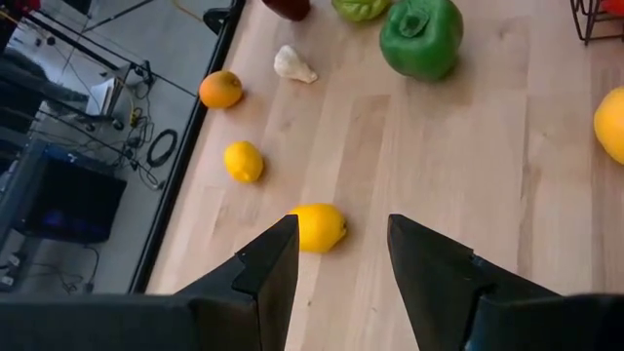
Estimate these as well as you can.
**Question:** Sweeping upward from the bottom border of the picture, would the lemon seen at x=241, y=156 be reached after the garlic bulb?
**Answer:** no

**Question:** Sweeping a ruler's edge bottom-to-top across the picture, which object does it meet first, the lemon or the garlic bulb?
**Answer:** the lemon

